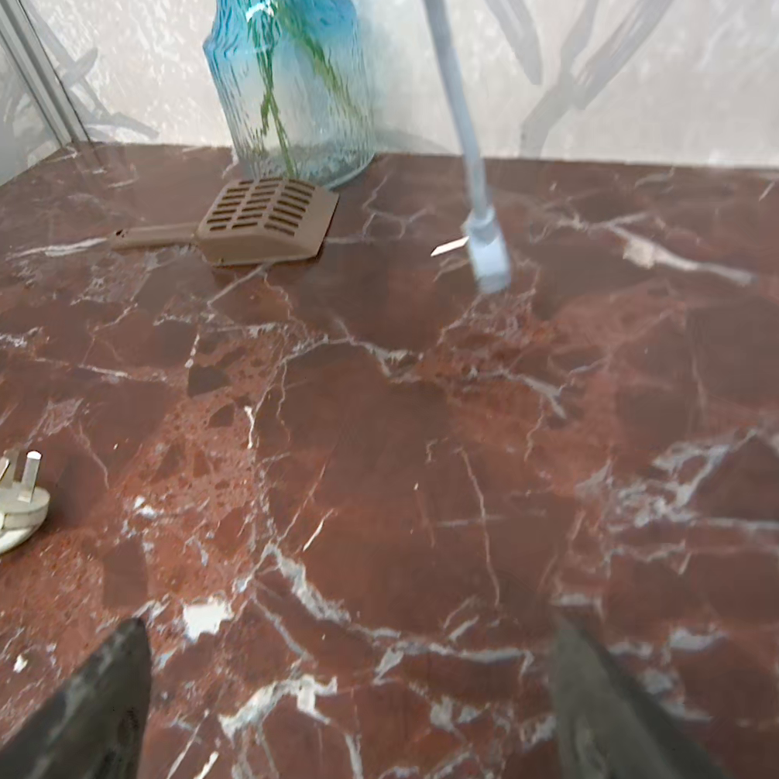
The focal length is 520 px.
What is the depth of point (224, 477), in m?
0.26
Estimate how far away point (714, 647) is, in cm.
17.0
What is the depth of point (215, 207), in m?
0.41
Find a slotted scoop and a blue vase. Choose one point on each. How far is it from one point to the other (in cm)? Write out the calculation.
Slotted scoop: at (266, 220), depth ~ 37.7 cm
Blue vase: at (282, 49), depth ~ 39.5 cm
Gap across the image ~ 12.5 cm
Depth gap = 39.5 - 37.7 = 1.8 cm
Total distance = sqrt(gap across the image**2 + depth gap**2) = sqrt(12.5**2 + 1.8**2) = 12.6 cm
